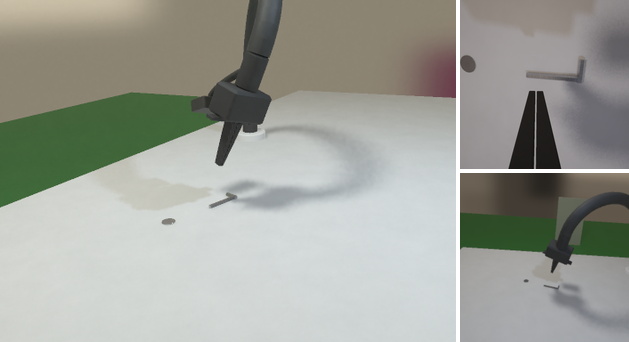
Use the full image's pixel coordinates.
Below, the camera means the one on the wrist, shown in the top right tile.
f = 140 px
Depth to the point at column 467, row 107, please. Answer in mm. It's about 221 millimeters away.
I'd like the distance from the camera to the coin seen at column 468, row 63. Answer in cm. It's 19.3 centimeters away.
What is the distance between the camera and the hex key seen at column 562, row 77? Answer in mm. 168 millimeters, roughly.
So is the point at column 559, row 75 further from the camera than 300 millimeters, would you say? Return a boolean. false
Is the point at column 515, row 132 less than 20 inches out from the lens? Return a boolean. true
